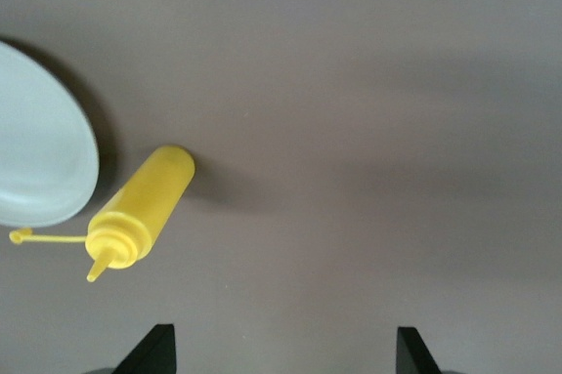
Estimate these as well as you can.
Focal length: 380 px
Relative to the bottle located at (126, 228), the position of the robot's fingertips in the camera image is lower.
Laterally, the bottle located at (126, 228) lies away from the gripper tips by 12 cm left.
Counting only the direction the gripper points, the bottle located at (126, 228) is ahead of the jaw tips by 11 cm.
